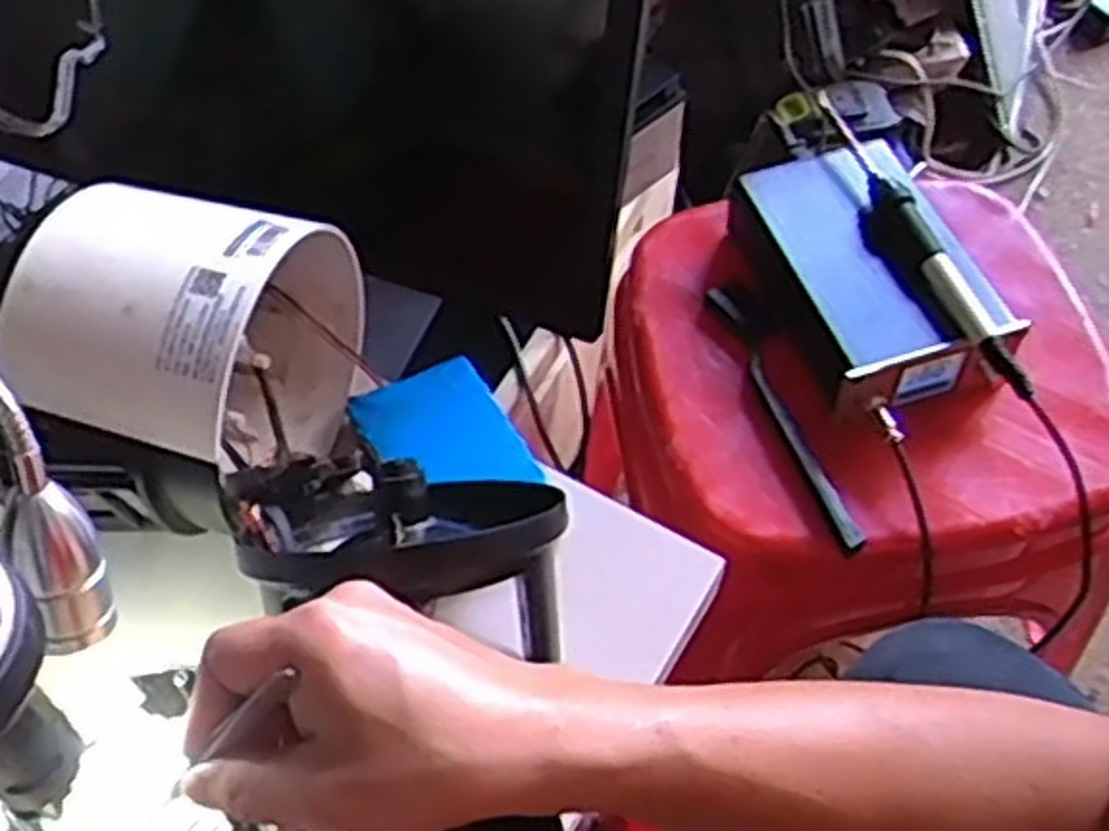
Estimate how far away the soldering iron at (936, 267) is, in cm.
63.0
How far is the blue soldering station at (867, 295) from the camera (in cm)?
63.4
